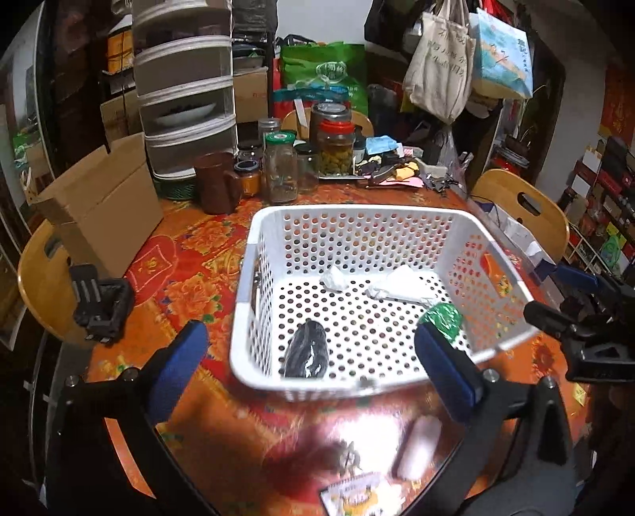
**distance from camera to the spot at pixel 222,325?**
303mm.

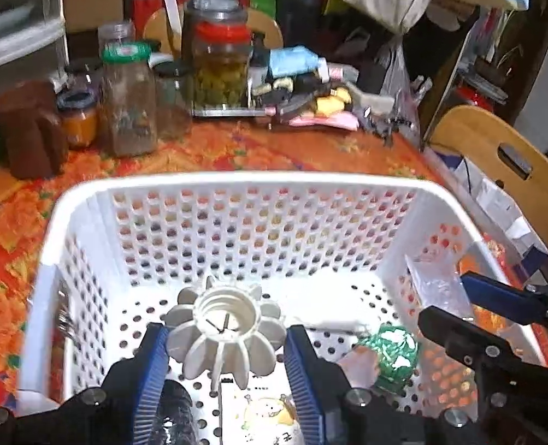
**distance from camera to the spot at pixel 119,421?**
60mm.

